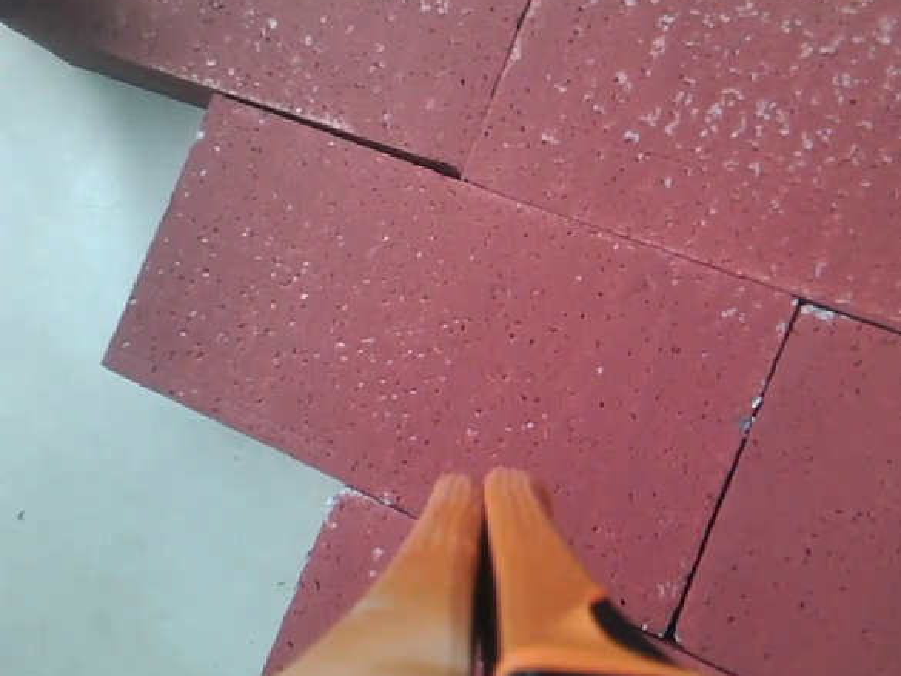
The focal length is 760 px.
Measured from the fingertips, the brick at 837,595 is 6.6 inches away.
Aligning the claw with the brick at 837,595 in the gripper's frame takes 4.3 inches to the right and 3.5 inches down.
